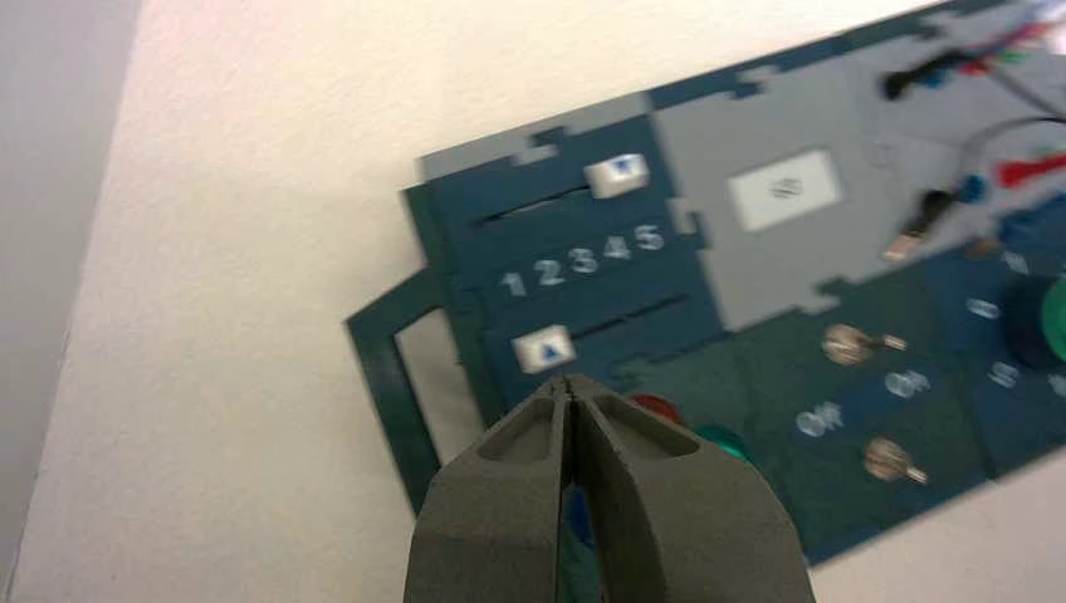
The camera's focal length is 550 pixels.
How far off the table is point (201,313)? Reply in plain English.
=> Measured up from the table, point (201,313) is at 0 mm.
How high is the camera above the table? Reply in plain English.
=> The camera is 305 mm above the table.
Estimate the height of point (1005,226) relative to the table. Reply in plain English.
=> Relative to the table, the height of point (1005,226) is 87 mm.
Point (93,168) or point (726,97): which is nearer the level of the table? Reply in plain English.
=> Of point (93,168) and point (726,97), point (93,168) is lower.
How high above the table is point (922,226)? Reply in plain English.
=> Point (922,226) is 93 mm above the table.
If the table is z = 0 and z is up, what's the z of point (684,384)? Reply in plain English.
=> Measured up from the table, point (684,384) is at 88 mm.
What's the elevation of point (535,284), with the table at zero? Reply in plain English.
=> Point (535,284) is 89 mm above the table.
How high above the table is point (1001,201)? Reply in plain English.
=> Point (1001,201) is 87 mm above the table.
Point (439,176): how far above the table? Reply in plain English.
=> Relative to the table, the height of point (439,176) is 89 mm.
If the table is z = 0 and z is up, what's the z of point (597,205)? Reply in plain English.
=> Relative to the table, the height of point (597,205) is 89 mm.
